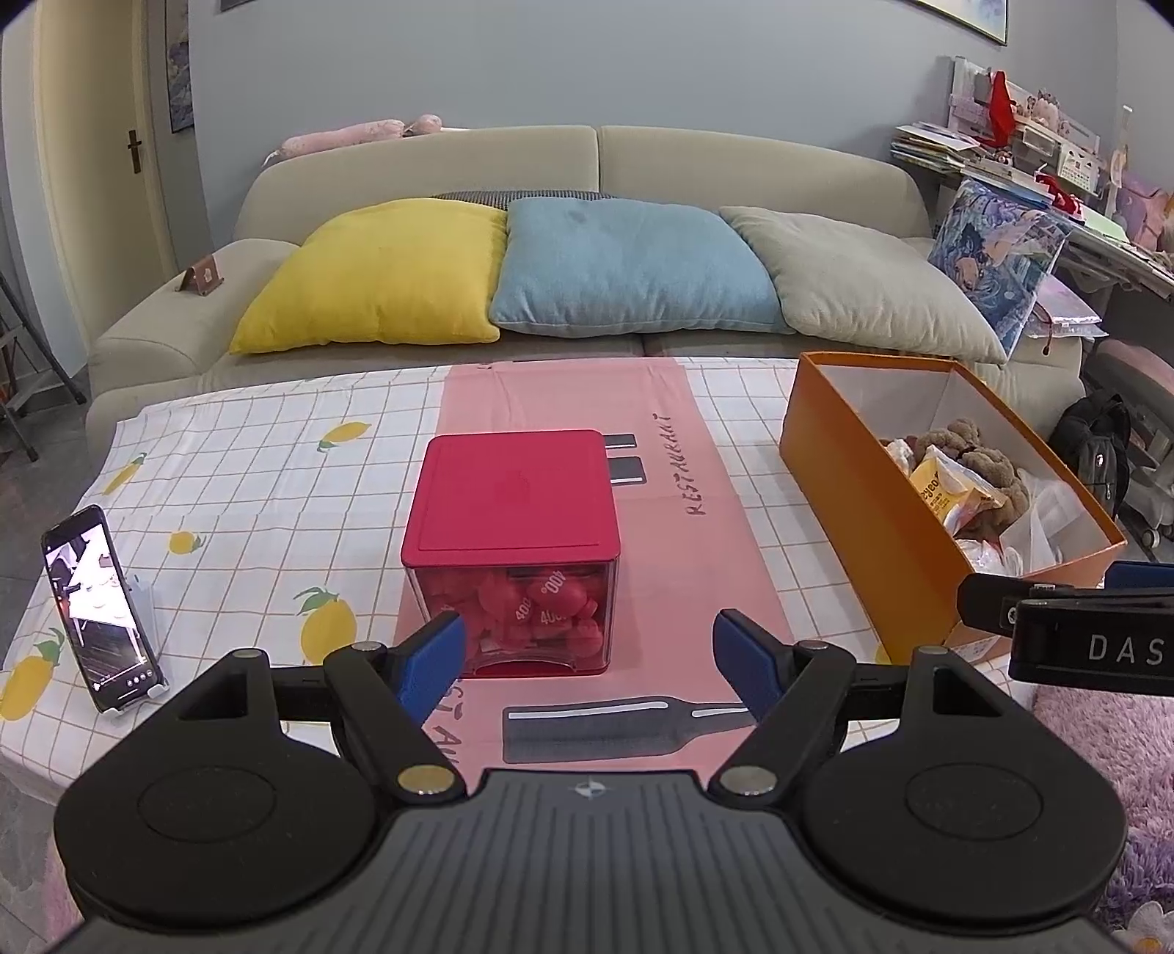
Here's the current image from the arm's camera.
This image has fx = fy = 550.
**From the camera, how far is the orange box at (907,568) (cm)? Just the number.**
34.6

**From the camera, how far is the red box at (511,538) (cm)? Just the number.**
29.7

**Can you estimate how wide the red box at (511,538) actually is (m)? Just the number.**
0.119

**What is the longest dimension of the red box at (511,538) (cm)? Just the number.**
16.6

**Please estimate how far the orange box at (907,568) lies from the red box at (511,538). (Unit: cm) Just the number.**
27.8

